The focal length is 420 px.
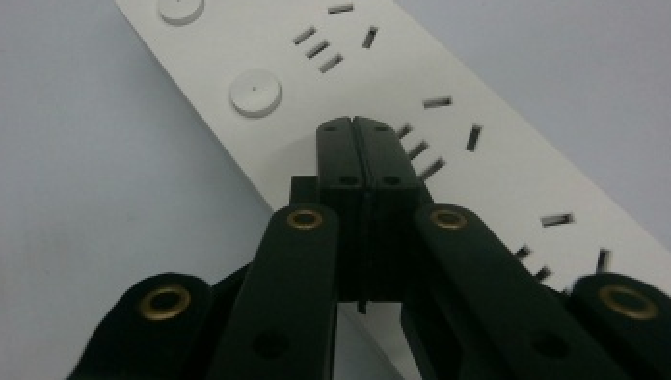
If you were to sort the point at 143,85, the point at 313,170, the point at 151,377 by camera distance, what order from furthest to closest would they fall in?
the point at 143,85, the point at 313,170, the point at 151,377

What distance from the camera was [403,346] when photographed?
0.289ft

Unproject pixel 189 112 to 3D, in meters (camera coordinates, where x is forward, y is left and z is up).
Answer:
(0.154, 0.054, 0.029)

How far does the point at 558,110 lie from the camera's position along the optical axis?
14.7 centimetres

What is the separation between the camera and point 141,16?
128 millimetres

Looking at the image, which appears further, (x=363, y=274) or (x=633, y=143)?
(x=633, y=143)

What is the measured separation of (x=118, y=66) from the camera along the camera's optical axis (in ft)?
0.530

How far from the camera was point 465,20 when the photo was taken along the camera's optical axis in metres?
0.160

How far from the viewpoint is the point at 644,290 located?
0.064 m

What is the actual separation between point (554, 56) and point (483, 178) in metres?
0.078

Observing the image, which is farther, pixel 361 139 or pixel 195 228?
pixel 195 228

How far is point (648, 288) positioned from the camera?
0.211 ft

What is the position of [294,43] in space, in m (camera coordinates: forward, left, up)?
(0.122, 0.012, 0.043)

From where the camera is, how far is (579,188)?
105 millimetres

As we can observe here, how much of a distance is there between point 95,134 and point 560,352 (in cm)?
16.0

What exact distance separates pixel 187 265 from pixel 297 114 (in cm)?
6.3

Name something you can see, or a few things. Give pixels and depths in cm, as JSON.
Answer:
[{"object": "power strip", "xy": [319, 60], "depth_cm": 12.0}]

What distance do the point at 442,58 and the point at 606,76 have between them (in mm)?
74
